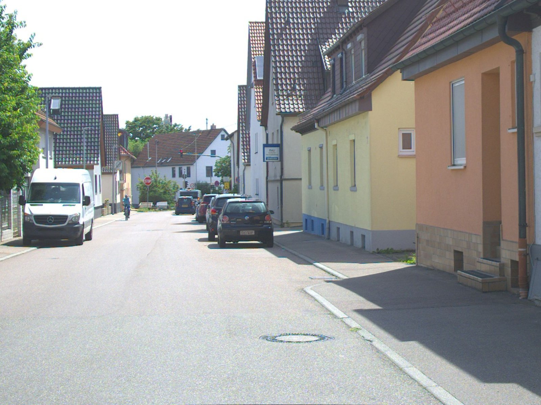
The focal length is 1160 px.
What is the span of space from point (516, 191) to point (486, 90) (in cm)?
216

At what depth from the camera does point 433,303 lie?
15.3 m

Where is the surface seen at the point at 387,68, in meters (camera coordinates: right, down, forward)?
(3.13, -3.55, 30.88)

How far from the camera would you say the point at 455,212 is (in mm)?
19904

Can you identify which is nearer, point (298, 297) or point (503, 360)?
point (503, 360)

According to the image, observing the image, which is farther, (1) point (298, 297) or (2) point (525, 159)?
(1) point (298, 297)

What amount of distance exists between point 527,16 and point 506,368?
21.0 feet

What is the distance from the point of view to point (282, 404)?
8.46 meters

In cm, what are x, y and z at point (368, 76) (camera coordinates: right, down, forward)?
(285, -366, 3391)

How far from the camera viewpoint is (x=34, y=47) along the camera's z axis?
131 ft

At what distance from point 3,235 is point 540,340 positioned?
2974 cm

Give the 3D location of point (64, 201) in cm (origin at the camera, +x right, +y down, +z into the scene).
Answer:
(-683, -3, 3848)

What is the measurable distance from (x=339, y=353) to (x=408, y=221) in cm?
1726

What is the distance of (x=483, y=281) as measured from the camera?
16598 millimetres

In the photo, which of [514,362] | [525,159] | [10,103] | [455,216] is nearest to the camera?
[514,362]

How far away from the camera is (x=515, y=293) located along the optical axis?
15981 mm

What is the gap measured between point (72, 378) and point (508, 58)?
9213 mm

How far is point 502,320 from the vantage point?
42.2 feet

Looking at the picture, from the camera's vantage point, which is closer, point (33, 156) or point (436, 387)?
point (436, 387)

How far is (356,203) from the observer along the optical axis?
1268 inches

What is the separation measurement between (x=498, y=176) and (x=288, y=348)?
7.00 meters

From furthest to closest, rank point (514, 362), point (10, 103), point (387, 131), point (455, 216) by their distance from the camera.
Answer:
point (10, 103)
point (387, 131)
point (455, 216)
point (514, 362)

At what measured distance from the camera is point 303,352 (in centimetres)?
1110
